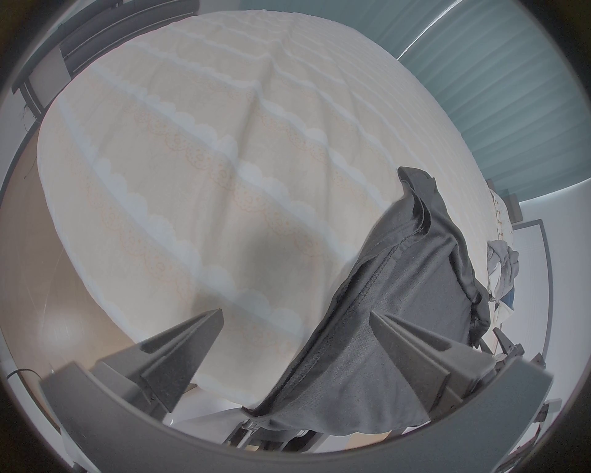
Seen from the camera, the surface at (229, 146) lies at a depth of 11.0cm.
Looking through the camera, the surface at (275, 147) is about 12.5cm away.
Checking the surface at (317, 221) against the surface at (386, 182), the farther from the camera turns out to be the surface at (386, 182).
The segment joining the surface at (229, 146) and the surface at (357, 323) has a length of 17.6cm.
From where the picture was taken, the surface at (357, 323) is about 11.7cm away.
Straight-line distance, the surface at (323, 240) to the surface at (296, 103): 14.8cm.
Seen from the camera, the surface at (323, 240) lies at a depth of 12.8cm.
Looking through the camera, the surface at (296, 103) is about 14.1cm away.
